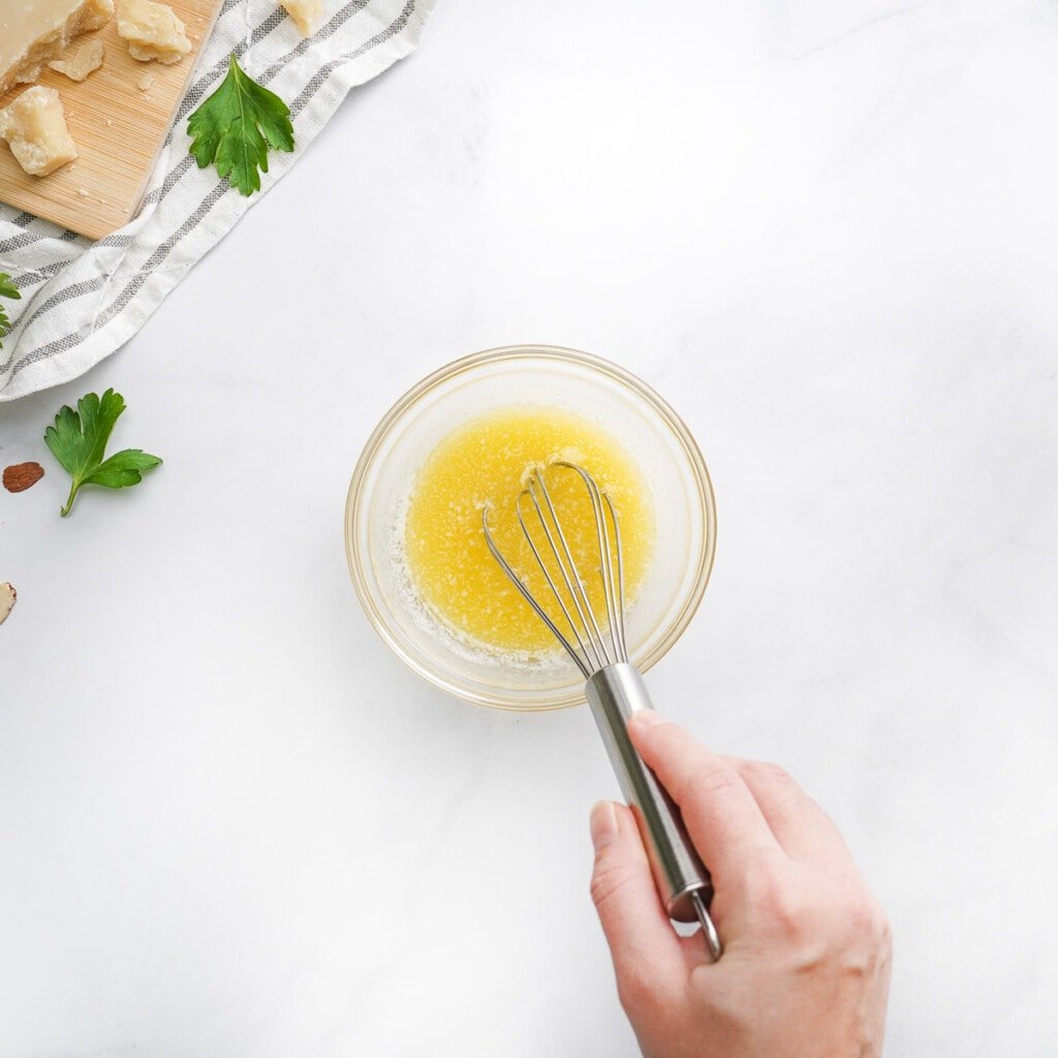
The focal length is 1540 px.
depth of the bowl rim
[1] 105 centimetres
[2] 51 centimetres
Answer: [2]
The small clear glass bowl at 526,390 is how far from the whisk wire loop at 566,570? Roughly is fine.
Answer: 7 centimetres
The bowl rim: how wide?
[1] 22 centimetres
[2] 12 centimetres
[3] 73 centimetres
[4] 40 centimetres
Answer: [2]
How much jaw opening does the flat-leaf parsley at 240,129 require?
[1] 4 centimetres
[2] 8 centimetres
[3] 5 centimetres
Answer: [1]
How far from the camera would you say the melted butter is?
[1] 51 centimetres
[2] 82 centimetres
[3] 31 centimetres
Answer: [1]
